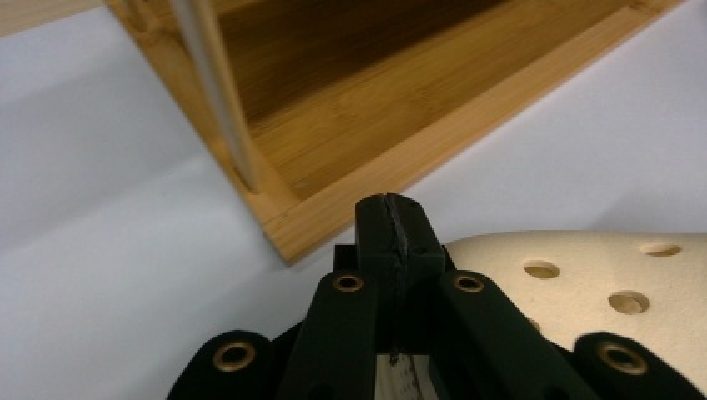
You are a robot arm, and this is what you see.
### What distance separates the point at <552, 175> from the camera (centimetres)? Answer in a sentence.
The point at <552, 175> is at a depth of 19.4 cm.

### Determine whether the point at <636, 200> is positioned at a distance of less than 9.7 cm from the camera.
no

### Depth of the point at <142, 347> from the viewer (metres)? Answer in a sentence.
The z-distance from the camera to the point at <142, 347> is 0.143 m.

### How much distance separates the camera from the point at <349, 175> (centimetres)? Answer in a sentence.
The depth of the point at <349, 175> is 17.4 cm.

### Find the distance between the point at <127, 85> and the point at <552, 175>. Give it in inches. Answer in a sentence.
The actual distance between the point at <127, 85> and the point at <552, 175> is close to 9.5 in.

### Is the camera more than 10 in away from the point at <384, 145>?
no

